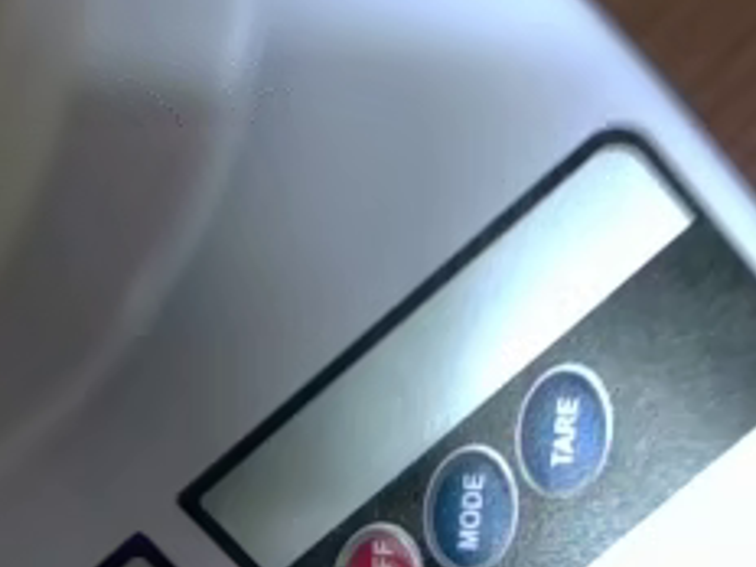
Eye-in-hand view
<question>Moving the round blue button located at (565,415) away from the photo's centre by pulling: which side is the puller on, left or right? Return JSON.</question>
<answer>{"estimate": "right"}</answer>
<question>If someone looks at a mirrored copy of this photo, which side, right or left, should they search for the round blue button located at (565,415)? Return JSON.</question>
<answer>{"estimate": "left"}</answer>
